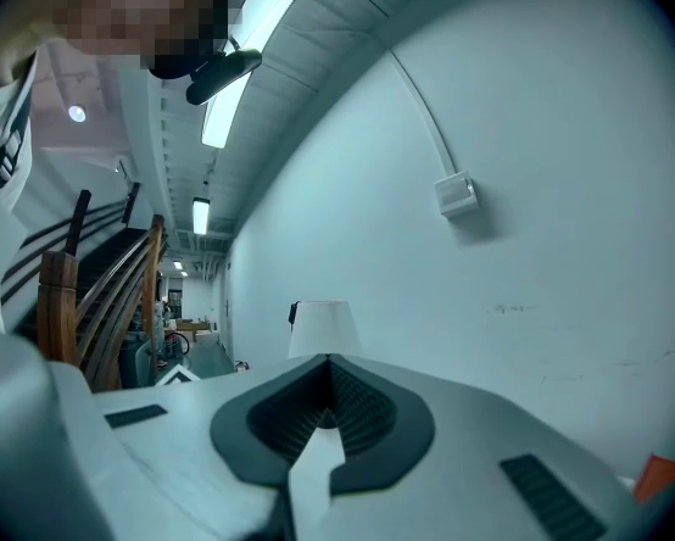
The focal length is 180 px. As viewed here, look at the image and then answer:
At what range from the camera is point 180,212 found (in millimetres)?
2400

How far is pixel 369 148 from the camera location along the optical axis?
2.034 ft

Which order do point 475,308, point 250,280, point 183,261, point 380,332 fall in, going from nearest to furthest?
1. point 475,308
2. point 380,332
3. point 250,280
4. point 183,261

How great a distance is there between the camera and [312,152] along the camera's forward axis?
0.968m

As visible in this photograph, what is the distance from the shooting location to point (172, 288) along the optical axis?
3.142m

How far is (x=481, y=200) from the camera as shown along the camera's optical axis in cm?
34.2

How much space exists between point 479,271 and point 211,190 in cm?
284.9

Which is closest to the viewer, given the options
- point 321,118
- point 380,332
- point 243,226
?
point 380,332

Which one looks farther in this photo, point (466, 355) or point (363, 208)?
point (363, 208)

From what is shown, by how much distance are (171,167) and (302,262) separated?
2110 mm

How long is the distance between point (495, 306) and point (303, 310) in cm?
44.8

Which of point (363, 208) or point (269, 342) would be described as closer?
point (363, 208)

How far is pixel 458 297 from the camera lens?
0.384 m

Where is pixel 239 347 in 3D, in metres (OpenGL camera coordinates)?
(-1.259, -1.018, -2.127)

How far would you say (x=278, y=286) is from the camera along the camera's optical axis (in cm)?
120.2

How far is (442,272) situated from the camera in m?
0.417

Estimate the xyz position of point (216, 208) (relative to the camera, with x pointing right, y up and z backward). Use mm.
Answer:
(-1935, 973, -2515)

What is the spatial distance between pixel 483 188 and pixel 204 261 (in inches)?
178.55

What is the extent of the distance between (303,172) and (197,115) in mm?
1183

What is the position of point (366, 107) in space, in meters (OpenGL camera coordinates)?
(0.132, 0.704, -0.634)

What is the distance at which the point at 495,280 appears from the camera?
0.323 m

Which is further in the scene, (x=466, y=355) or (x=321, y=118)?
(x=321, y=118)

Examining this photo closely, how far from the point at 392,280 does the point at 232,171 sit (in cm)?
220.4
